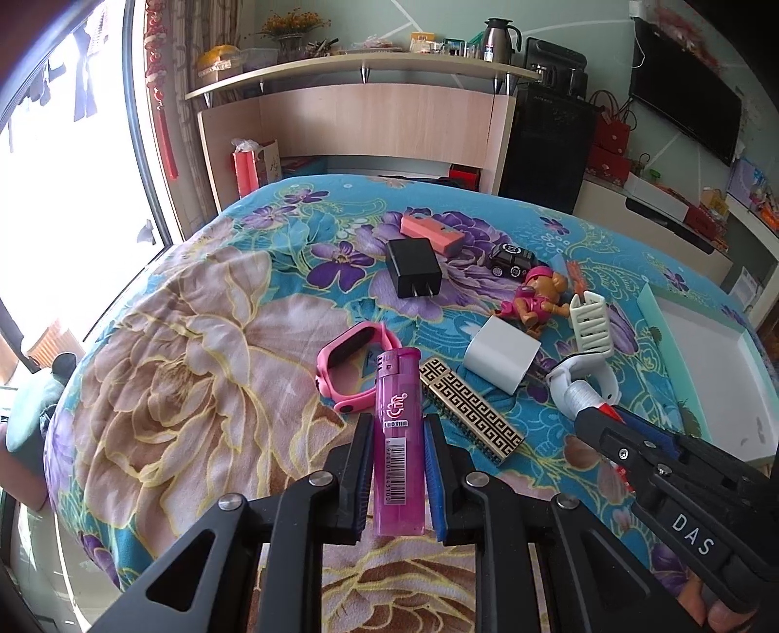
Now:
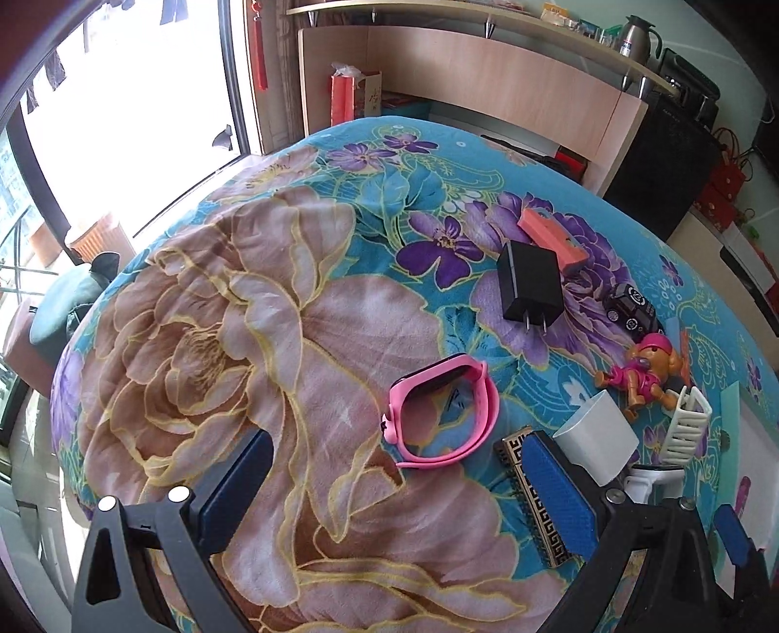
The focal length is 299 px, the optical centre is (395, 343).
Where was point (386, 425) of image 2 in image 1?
[318, 381]
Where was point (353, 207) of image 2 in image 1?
[268, 252]
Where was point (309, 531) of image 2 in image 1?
[280, 484]
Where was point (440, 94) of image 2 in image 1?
[332, 148]
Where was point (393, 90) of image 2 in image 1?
[290, 155]
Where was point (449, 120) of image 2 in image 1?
[344, 169]
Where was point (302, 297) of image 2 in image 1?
[242, 321]
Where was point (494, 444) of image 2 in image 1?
hidden
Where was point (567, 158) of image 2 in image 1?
[461, 173]
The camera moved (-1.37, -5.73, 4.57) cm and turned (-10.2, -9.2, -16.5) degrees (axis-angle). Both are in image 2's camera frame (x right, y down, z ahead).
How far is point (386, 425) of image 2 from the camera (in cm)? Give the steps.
In image 1: (318, 381)
Lens distortion: small
With the camera's turn undone = (318, 381) rotated by (10.2, 9.2, 16.5) degrees = (367, 312)
Parallax in y = 312 − 425 = -113 px
Pixels from centre = 312 − 343 = -31 px
Depth = (focal length × move down − pixels from centre × move ahead) / parallax = (299 × (-5.73) − (-31) × 4.57) / (-113) = (-1713.27 − (-141.67)) / (-113) = -1571.6 / (-113) = 13.9 cm
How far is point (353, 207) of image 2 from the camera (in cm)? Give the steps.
In image 1: (268, 252)
Lens distortion: too large to triangulate
Estimated depth ≈ 21.0 cm
